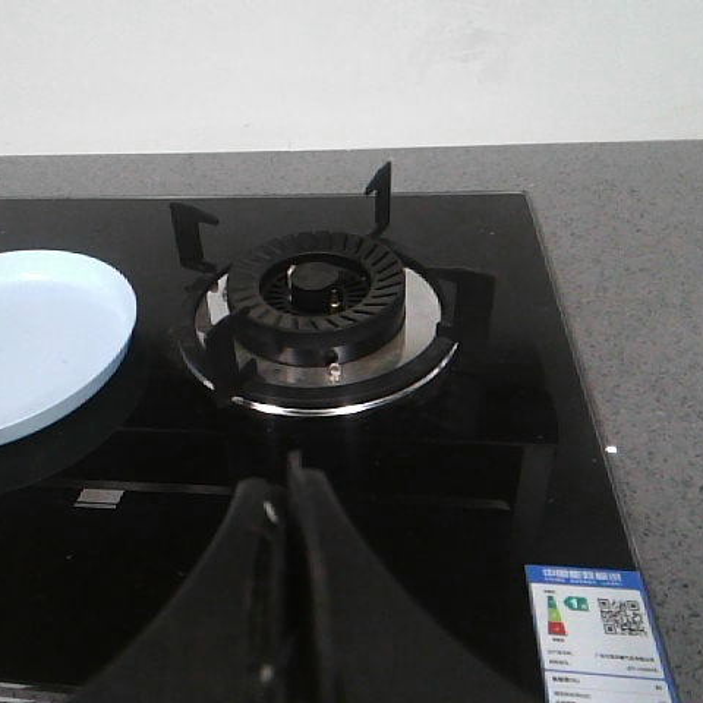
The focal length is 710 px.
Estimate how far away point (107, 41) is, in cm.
65.7
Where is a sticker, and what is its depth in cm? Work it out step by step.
Position in the image: (595, 626)
Edge pixels: (536, 634), (658, 634)
Span in the image = 658 - 536 = 122 px
Real span ≈ 4.5 cm
Distance from the camera = focal length * real span / span in the image = 710 * 4.5 / 122 = 26.2 cm
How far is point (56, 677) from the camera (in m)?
0.287
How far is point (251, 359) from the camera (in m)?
0.401
